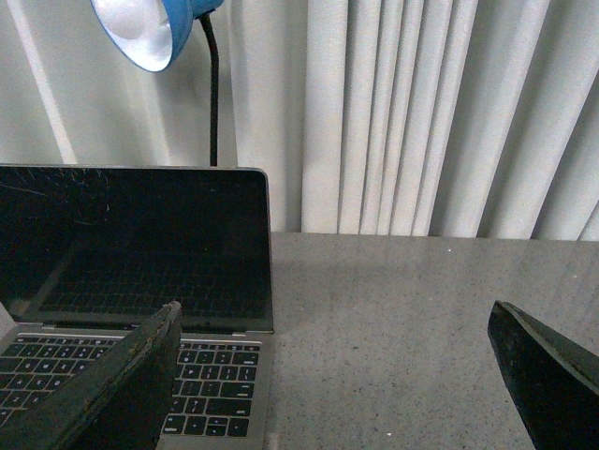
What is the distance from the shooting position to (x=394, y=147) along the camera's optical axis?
54.1 centimetres

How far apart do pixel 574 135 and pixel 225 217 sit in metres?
0.533

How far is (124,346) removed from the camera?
7.7 cm

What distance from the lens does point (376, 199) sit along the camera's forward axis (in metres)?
0.592

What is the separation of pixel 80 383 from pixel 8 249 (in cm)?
37.6

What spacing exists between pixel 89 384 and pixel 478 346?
1.462 ft

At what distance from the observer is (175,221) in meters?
0.333

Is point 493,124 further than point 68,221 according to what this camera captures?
Yes

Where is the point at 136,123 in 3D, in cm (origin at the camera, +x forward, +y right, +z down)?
(59.3, -26.2, -17.0)

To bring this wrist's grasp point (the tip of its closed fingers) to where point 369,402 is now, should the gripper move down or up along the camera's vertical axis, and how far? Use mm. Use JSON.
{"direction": "down", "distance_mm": 147}

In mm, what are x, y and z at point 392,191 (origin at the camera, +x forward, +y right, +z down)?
(584, 145, -59)

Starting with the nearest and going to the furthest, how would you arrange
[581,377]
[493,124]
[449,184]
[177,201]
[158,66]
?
[581,377]
[177,201]
[158,66]
[493,124]
[449,184]

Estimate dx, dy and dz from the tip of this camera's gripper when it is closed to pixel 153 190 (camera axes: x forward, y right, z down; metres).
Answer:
(0.212, -0.131, -0.055)

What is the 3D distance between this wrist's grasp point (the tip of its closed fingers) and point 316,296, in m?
0.403

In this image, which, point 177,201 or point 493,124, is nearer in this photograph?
point 177,201

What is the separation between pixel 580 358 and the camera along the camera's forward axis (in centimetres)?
7.6

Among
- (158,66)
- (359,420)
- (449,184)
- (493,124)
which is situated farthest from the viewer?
(449,184)

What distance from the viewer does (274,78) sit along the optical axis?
0.504 metres

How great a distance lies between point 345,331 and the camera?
1.453 ft

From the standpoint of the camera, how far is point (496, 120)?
52.1 centimetres

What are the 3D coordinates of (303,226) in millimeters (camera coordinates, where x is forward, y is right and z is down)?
(648, 7, -6)

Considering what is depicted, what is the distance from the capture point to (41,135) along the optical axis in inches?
23.72

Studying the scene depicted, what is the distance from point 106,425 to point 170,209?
0.275m

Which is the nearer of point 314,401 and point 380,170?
point 314,401

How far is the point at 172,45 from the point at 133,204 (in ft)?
0.518

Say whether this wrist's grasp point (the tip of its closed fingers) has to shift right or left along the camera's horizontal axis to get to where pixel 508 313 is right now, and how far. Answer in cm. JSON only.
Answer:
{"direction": "right", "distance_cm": 4.5}

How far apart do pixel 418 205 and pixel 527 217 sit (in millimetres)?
182
